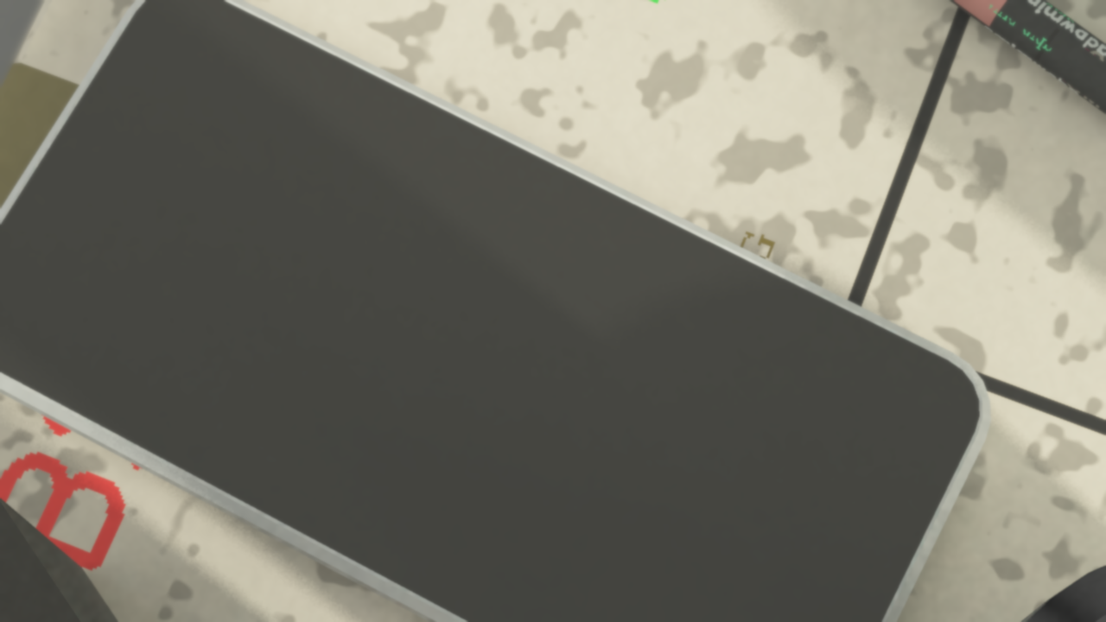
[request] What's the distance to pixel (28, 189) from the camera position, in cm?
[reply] about 35.0cm
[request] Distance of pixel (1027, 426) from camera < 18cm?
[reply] no
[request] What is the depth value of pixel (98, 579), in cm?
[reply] about 34.1cm
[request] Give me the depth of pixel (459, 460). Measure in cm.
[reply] about 33.7cm
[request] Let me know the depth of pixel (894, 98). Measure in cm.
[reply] about 36.2cm
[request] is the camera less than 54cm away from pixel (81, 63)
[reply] yes
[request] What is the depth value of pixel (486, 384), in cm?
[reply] about 34.1cm
